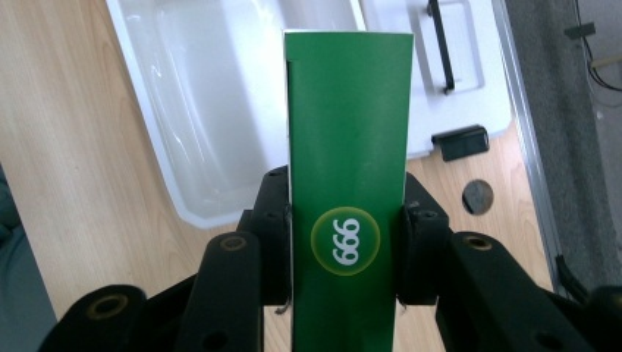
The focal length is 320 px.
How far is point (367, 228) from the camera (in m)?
0.08
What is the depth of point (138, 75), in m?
0.22
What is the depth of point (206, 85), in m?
0.35
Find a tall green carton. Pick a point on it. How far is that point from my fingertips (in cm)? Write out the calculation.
Where the fingertips would meet: pixel (335, 194), depth ≈ 11.2 cm
Tall green carton: pixel (348, 68), depth ≈ 7.5 cm
Ahead = object depth − fingertip depth = 7.5 − 11.2 = -3.7 cm
Right of the fingertips ≈ 0.0 cm
Down from the fingertips ≈ -3.2 cm
Straight-line distance = √(ahead² + right² + down²) = √((-3.7)² + 0.0² + (-3.2)²) = 4.9 cm
